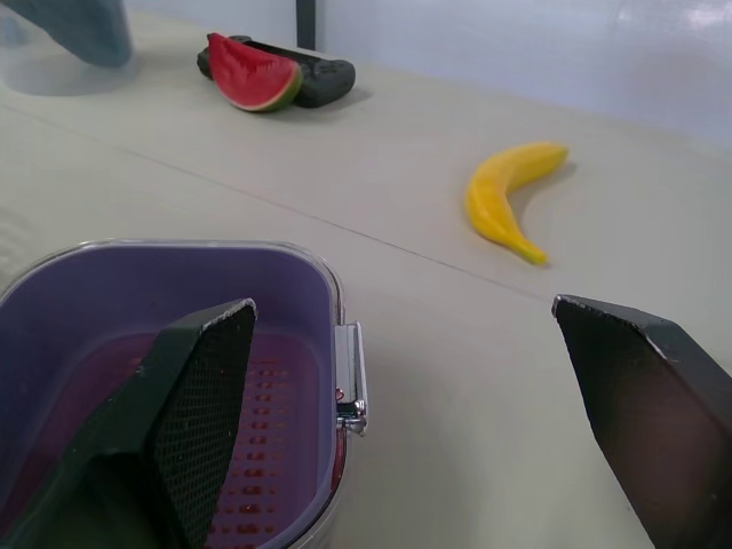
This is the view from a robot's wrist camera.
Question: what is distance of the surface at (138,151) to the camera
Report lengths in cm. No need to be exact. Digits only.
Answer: 44

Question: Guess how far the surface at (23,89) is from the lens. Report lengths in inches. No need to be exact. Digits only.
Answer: 21

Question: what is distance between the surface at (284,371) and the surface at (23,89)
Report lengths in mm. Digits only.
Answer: 540

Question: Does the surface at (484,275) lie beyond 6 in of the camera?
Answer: yes

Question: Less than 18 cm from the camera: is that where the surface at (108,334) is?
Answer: no

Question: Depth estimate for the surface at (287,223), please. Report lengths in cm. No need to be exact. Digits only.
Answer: 36

